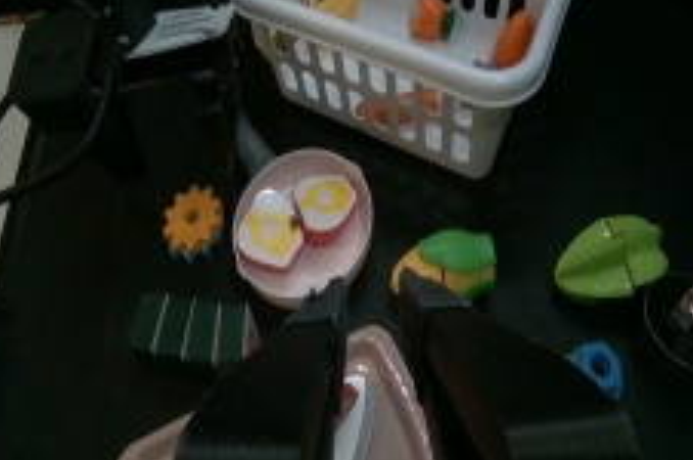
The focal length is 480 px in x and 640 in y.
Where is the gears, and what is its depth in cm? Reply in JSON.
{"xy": [194, 222], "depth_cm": 44.1}
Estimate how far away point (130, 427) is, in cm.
36.5
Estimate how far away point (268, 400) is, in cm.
8.2
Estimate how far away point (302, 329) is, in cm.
10.8
